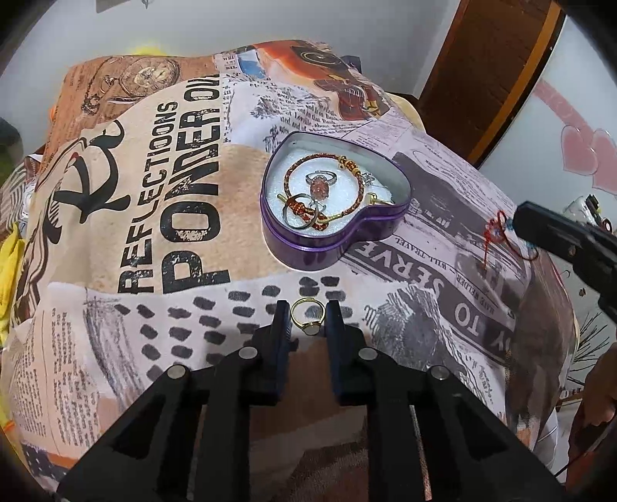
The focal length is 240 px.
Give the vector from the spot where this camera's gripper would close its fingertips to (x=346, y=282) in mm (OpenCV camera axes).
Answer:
(22, -15, 6)

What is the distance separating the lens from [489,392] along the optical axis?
0.321 feet

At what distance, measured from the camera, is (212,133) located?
0.182 metres

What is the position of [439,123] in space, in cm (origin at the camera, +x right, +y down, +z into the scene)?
(108.5, -104.4, 156.1)

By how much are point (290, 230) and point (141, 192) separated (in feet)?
0.422

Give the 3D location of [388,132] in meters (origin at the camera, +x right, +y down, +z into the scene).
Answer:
(0.092, -0.136, 0.242)

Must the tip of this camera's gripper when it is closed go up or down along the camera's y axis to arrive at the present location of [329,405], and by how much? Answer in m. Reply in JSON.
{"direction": "down", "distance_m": 0.040}

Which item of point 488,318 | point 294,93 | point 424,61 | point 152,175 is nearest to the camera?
point 488,318

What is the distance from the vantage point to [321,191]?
0.148m

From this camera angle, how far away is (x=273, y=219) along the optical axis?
12.1 cm

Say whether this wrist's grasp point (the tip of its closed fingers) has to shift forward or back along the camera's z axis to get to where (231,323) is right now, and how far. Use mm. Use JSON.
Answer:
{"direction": "back", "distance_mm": 19}

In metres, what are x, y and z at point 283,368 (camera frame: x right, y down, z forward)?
(-0.010, 0.044, 0.080)

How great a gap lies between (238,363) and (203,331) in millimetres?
43

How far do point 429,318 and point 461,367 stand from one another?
0.132ft

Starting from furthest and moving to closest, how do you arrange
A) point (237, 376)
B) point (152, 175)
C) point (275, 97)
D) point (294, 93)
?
point (294, 93), point (275, 97), point (152, 175), point (237, 376)

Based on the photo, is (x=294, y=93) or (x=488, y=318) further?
(x=294, y=93)

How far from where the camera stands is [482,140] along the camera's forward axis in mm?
827

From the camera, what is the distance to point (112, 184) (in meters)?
0.137

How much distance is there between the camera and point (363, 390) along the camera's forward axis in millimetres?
67

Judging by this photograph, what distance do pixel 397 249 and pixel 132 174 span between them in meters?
0.216

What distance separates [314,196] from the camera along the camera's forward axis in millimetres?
145

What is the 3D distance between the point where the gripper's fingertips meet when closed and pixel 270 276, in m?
0.029

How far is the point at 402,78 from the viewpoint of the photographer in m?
1.505

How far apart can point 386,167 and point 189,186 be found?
13.8 centimetres

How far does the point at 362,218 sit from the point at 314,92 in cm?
24.6

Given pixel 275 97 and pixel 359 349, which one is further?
pixel 275 97

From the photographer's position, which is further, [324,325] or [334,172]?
[334,172]
